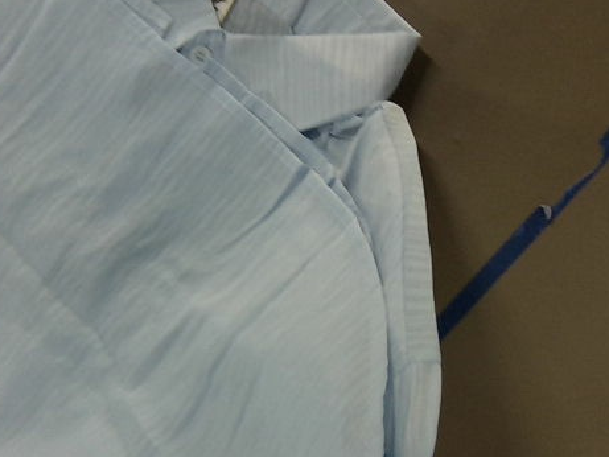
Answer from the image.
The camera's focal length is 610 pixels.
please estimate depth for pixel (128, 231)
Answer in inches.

13.7

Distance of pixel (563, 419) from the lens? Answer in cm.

30.4

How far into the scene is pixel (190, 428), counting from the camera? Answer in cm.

32.9

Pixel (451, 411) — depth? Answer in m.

0.317

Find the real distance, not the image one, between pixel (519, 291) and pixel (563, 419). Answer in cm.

6.8

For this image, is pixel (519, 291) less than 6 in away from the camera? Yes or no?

No.

